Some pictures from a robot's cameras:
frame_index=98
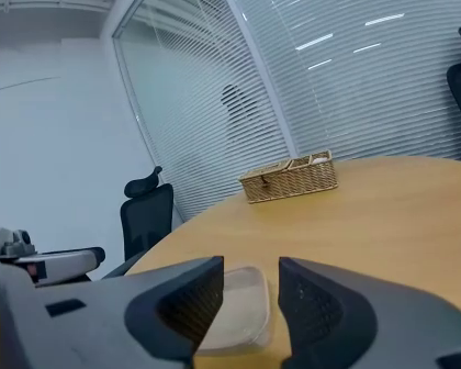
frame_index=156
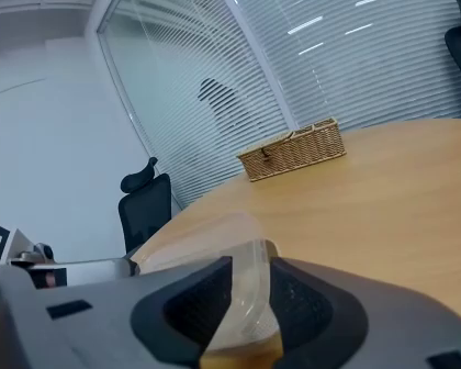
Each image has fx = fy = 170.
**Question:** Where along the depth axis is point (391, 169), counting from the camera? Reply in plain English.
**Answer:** The camera is 22.3 cm from point (391, 169).

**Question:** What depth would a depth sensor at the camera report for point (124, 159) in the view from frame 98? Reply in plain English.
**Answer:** Its depth is about 128.1 cm.

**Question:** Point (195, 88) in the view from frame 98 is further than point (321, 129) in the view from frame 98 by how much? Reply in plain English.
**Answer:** About 24.6 cm.

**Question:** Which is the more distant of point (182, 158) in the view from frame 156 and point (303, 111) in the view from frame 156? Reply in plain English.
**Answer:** That's point (182, 158) in the view from frame 156.

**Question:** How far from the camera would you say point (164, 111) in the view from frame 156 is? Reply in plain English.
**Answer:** Approximately 102.2 cm.

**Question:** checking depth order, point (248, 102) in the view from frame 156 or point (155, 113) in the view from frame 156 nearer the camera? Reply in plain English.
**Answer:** Point (248, 102) in the view from frame 156, I think.

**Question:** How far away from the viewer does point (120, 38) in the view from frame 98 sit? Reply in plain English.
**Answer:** 109.0 cm, roughly.

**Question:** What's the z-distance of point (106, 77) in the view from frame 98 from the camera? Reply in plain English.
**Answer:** 117.4 cm from the camera.

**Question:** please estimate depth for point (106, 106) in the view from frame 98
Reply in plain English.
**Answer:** Close to 119.8 cm.

